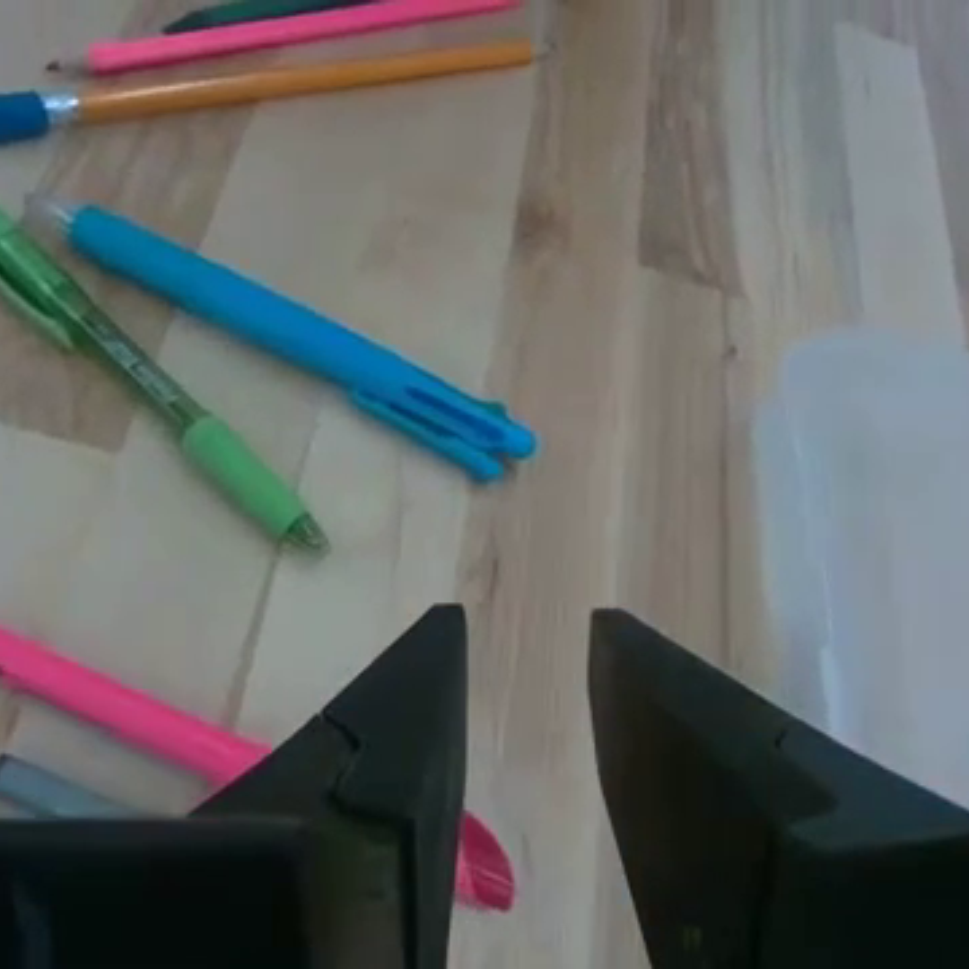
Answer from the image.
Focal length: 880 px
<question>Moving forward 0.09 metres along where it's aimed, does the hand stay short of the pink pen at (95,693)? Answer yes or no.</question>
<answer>no</answer>
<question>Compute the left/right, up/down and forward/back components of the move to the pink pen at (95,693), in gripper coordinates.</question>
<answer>left: 0.083 metres, down: 0.046 metres and forward: 0.057 metres</answer>
